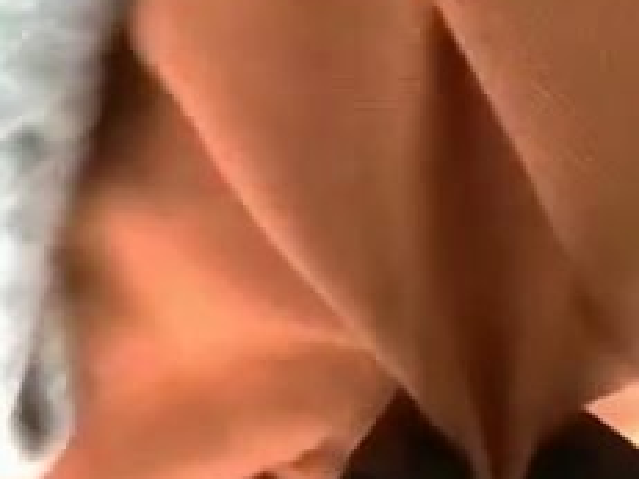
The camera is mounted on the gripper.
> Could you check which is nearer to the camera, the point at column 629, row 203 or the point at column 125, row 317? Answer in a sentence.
Of the point at column 629, row 203 and the point at column 125, row 317, the shallower in depth is the point at column 629, row 203.
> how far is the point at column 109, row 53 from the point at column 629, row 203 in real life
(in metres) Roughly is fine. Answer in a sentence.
Measured point to point, the point at column 629, row 203 and the point at column 109, row 53 are 0.07 metres apart.
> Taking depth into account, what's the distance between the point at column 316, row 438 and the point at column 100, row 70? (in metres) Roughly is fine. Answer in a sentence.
From the point at column 316, row 438 to the point at column 100, row 70 it is 0.06 metres.
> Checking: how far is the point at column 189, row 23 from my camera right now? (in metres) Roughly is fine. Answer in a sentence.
Measured from the camera, the point at column 189, row 23 is 0.11 metres away.
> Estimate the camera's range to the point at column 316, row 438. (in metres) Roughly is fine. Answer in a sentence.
From the lens, the point at column 316, row 438 is about 0.12 metres away.
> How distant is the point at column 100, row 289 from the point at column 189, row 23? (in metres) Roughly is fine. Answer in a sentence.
The straight-line distance between the point at column 189, row 23 and the point at column 100, row 289 is 0.04 metres.
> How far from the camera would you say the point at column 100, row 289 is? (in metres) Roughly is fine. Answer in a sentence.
The z-distance from the camera to the point at column 100, row 289 is 0.13 metres.
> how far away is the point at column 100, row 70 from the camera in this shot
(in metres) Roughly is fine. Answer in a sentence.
In this image, the depth of the point at column 100, row 70 is roughly 0.12 metres.
